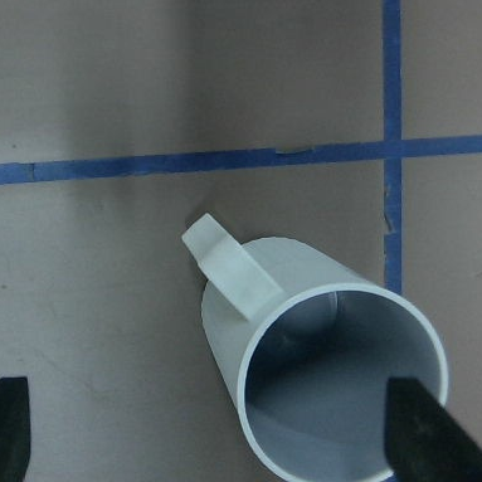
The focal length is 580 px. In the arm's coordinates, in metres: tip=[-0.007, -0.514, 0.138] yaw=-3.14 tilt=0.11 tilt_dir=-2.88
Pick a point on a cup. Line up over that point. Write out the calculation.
Cup: at (310, 340)
Spot straight below the gripper: (153, 269)
Offset right in the picture: about 0.085 m
Offset up in the picture: about -0.043 m
Picture right, in the arm's axes = (cos(yaw), sin(yaw)) = (cos(-3.14), sin(-3.14)) = (-1.000, -0.002)
Picture up, in the arm's axes = (-sin(yaw), cos(yaw)) = (0.002, -1.000)
Move = offset right * picture right + offset up * picture up = 0.085 * (-1.000, -0.002) + (-0.043) * (0.002, -1.000) = (-0.085, 0.043) m
Target = tip + move = (-0.007, -0.514) + (-0.085, 0.043) = (-0.092, -0.471) m
Distance to move = sqrt((-0.085)^2 + 0.043^2) = 0.095 m
Lined up to begin with (within 0.02 m)? 0.095 >= 0.02, so no
